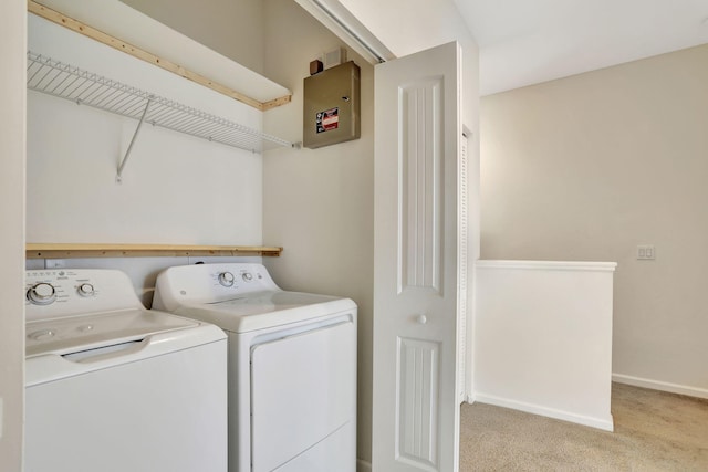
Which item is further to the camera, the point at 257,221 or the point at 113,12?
the point at 257,221

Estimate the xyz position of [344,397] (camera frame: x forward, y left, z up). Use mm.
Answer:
(1615, 43, -738)

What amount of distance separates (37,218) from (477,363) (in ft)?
9.16

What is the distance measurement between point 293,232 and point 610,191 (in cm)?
287

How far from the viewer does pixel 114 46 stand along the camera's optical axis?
1582 mm

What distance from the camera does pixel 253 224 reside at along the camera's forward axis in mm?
2234

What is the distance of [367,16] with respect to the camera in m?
1.39

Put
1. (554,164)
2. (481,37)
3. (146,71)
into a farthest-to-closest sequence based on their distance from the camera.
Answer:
(554,164), (481,37), (146,71)

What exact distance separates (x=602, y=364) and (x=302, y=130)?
2.41 metres

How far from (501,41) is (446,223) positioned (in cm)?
213

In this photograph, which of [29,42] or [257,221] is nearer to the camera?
[29,42]

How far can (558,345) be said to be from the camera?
8.00 ft

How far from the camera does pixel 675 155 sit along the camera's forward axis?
291cm

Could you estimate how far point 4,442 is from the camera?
0.54 metres

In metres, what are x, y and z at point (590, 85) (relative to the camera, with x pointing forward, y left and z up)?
(3.24, -2.17, 1.38)

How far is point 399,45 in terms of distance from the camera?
1630mm

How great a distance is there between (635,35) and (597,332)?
2.27m

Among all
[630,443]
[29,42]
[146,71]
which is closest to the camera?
[29,42]

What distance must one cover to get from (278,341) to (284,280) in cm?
84

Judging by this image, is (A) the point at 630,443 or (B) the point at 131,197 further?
(A) the point at 630,443

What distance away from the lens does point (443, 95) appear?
4.88 feet

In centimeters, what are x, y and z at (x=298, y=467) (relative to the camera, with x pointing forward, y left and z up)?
(137, 22, -90)

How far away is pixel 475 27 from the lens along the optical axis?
2625 mm
